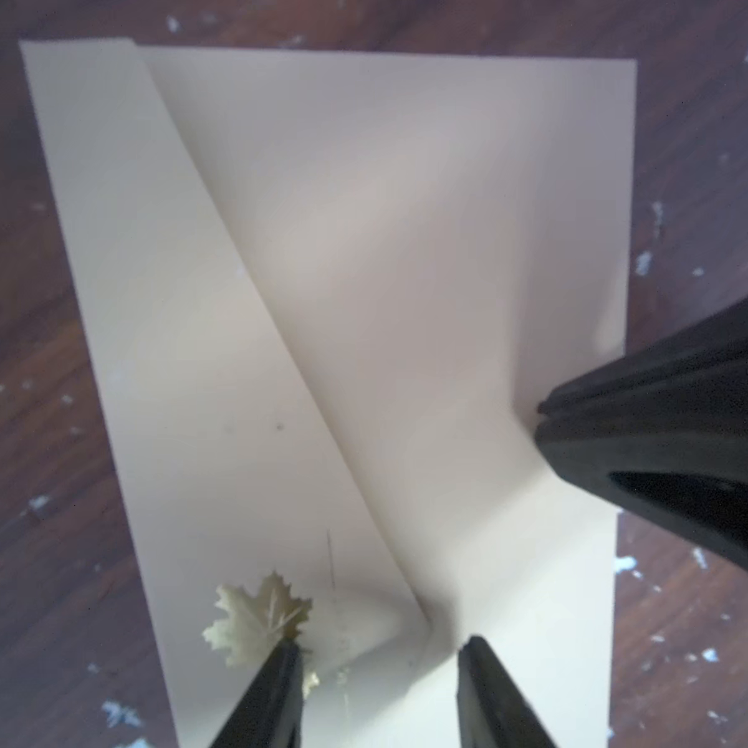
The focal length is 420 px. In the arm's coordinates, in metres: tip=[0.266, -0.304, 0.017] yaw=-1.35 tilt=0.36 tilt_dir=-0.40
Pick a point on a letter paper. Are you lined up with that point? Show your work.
Letter paper: at (379, 712)
Spot straight below the gripper: (376, 621)
Offset right in the picture ≈ 0.001 m
Offset up in the picture ≈ -0.024 m
Picture right, in the arm's axes = (cos(yaw), sin(yaw)) = (cos(-1.35), sin(-1.35)) = (0.219, -0.976)
Picture up, in the arm's axes = (-sin(yaw), cos(yaw)) = (0.976, 0.219)
Move = offset right × picture right + offset up × picture up = 0.001 × (0.219, -0.976) + (-0.024) × (0.976, 0.219) = (-0.023, -0.006) m
New position = tip + move = (0.266, -0.304) + (-0.023, -0.006) = (0.243, -0.310) m
Distance to move = √((-0.023)² + (-0.006)²) = 0.024 m
Lined up (within 0.02 m)? 0.024 ≥ 0.02, so no
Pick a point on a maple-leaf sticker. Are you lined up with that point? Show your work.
Maple-leaf sticker: at (261, 619)
Spot straight below the gripper: (376, 621)
Offset right in the picture ≈ -0.026 m
Offset up in the picture ≈ 0.004 m
Picture right, in the arm's axes = (cos(yaw), sin(yaw)) = (cos(-1.35), sin(-1.35)) = (0.219, -0.976)
Picture up, in the arm's axes = (-sin(yaw), cos(yaw)) = (0.976, 0.219)
Move = offset right × picture right + offset up × picture up = -0.026 × (0.219, -0.976) + 0.004 × (0.976, 0.219) = (-0.002, 0.026) m
New position = tip + move = (0.266, -0.304) + (-0.002, 0.026) = (0.264, -0.278) m
Distance to move = √((-0.002)² + 0.026²) = 0.026 m
Lined up (within 0.02 m)? 0.026 ≥ 0.02, so no
